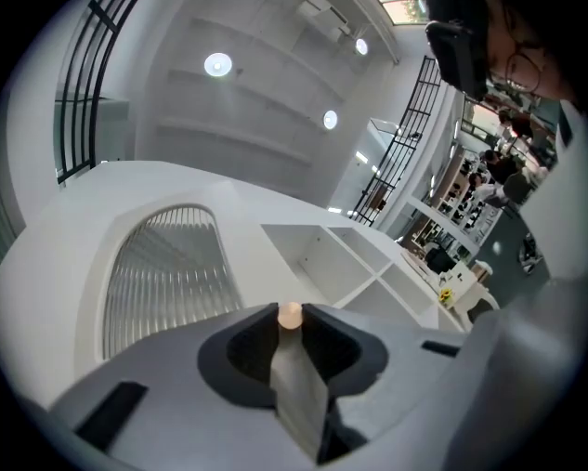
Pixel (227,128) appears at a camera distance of 9.7 feet.
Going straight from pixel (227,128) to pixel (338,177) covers 14.2 feet.
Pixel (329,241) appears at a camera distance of 1.9 feet.
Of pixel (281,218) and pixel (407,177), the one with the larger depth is pixel (407,177).
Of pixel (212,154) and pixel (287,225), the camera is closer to pixel (287,225).
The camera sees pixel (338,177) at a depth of 17.6 feet.
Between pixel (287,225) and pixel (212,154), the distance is 13.4 feet.
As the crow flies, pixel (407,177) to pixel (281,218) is 13.8 feet.
